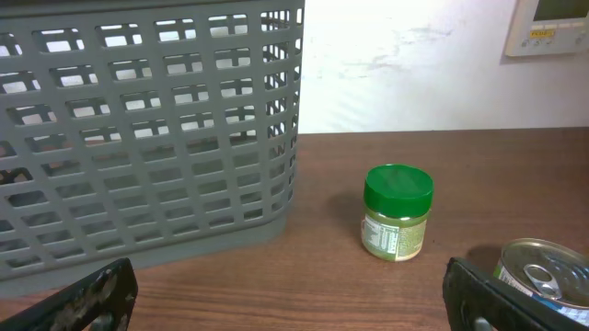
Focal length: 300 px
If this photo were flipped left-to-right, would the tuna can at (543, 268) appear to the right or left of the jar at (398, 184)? left
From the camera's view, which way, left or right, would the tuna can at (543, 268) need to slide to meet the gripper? left
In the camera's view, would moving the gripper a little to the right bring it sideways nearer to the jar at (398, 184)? yes
